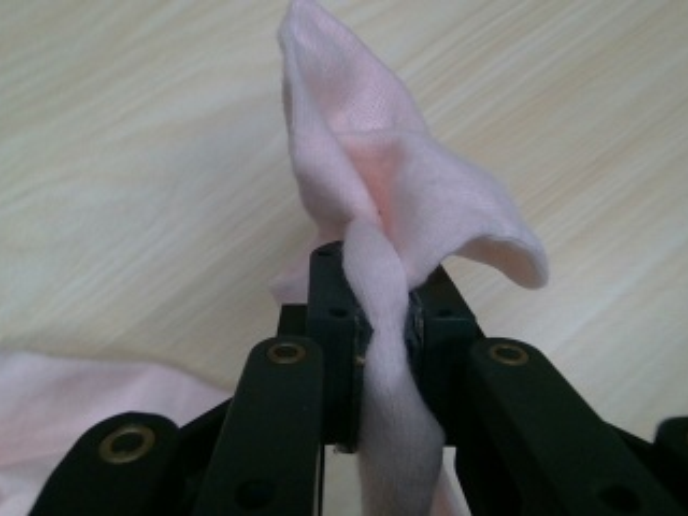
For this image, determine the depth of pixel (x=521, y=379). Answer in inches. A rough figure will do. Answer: Roughly 3 inches.
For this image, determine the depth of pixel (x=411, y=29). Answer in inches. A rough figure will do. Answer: Roughly 7 inches.
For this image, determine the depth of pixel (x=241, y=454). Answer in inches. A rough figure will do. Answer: Roughly 2 inches.
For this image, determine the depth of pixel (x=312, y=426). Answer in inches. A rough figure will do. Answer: Roughly 2 inches.
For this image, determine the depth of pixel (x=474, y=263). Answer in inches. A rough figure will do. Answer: Roughly 7 inches.
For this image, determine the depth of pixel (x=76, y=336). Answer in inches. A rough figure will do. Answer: Roughly 6 inches.
